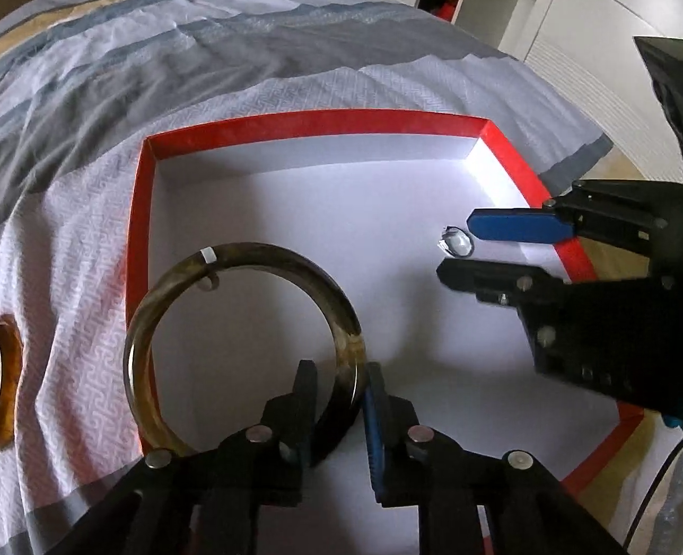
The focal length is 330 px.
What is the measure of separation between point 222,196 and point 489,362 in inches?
6.07

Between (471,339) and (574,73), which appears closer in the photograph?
(471,339)

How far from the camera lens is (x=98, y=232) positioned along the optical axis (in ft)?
0.45

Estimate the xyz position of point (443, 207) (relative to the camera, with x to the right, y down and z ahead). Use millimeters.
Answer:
(58, -40, 179)

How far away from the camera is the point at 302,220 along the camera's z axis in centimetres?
15.9

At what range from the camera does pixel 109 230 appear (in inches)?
5.51

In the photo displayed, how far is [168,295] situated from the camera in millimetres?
86

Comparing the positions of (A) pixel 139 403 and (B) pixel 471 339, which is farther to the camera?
(B) pixel 471 339

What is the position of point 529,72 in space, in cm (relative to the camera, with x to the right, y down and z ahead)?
(28.6, -31.4, 36.4)

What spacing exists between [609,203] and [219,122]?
193 millimetres

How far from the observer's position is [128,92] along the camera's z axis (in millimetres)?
203

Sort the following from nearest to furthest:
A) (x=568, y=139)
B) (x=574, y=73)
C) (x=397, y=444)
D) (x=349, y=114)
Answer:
(x=397, y=444) < (x=349, y=114) < (x=568, y=139) < (x=574, y=73)

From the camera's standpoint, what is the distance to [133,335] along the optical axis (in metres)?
0.08

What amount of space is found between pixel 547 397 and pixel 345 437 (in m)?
0.11

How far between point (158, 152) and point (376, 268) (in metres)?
0.12

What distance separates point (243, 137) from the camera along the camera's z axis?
0.14m

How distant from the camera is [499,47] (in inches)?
49.56

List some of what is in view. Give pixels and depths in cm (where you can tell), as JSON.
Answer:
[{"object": "wardrobe", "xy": [595, 6]}, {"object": "red-rimmed box", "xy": [139, 223], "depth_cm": 10.9}, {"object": "dark brown bangle", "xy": [245, 255]}]
